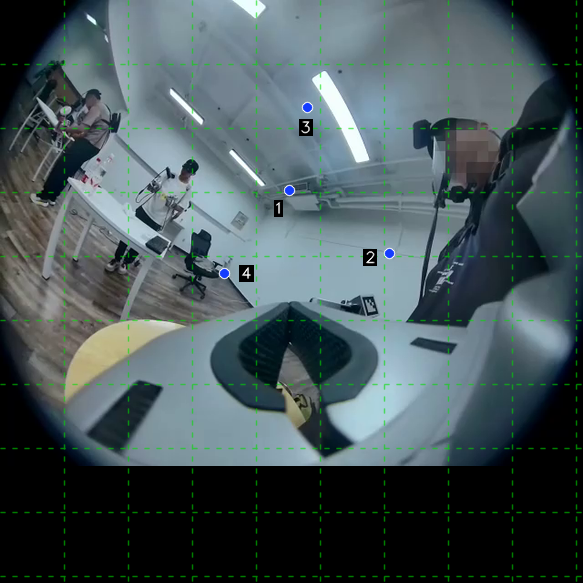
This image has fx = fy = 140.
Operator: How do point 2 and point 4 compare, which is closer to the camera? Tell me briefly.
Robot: Looking at point 2 and point 4, the camera sits closer to point 2.
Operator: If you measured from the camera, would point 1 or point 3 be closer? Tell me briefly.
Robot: Depth-wise, of point 1 and point 3, the nearer is point 3.
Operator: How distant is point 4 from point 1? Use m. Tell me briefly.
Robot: The estimated distance from point 4 to point 1 is 4.19 m.
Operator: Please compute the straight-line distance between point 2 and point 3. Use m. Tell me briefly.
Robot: As the crow flies, point 2 to point 3 is 3.37 m.
